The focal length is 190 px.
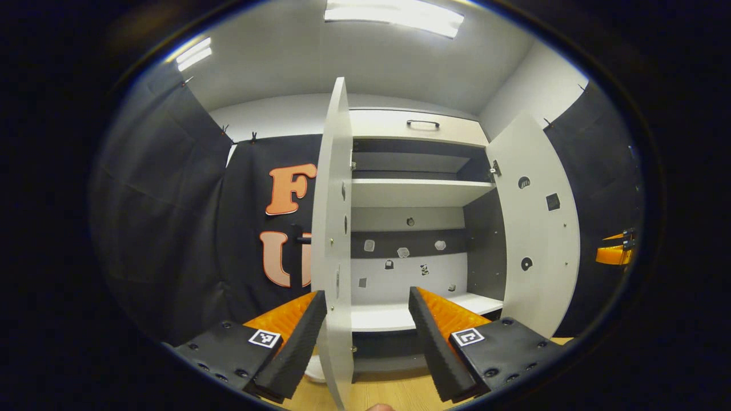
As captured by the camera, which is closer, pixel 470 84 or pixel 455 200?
pixel 455 200

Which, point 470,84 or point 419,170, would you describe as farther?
point 470,84

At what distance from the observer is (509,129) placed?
12.0cm

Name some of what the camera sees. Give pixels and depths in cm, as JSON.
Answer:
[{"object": "shoe cabinet", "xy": [408, 194], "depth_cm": 18.9}]

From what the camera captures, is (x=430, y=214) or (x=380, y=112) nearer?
(x=380, y=112)

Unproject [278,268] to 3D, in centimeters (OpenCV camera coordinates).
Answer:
(-12.6, 10.0, 23.1)

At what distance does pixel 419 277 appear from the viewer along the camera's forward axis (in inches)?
8.28

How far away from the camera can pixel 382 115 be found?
18.4 centimetres

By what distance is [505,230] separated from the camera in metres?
0.14

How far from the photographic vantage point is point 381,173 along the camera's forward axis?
0.823ft

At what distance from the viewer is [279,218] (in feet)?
0.82

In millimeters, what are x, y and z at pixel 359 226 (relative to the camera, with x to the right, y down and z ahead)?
(-7, 28, 227)

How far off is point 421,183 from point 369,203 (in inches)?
2.93

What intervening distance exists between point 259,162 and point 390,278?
0.29 m

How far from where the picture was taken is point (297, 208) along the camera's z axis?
0.832 ft

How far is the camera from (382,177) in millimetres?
248

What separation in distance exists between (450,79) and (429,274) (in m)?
0.60

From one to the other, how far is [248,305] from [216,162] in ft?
0.95
